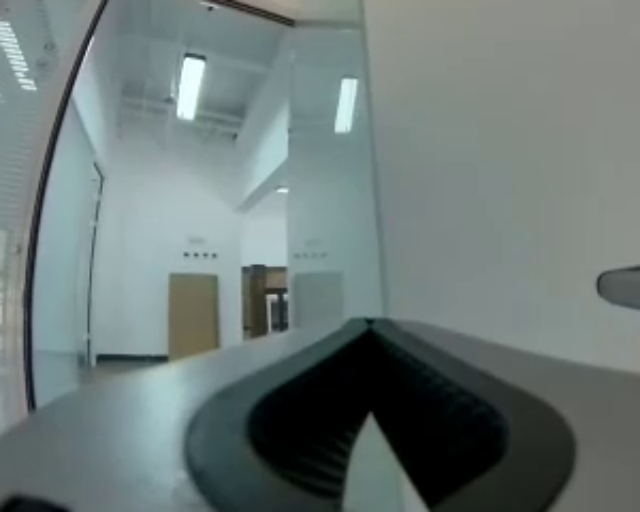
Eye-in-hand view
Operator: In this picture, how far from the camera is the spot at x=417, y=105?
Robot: approx. 1.04m
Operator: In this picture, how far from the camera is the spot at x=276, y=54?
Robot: approx. 3.25m
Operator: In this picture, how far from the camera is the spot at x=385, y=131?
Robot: approx. 1.23m
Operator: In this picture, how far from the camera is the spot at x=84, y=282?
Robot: approx. 3.59m
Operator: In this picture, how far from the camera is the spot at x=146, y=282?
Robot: approx. 4.27m
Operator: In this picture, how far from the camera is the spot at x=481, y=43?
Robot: approx. 0.74m
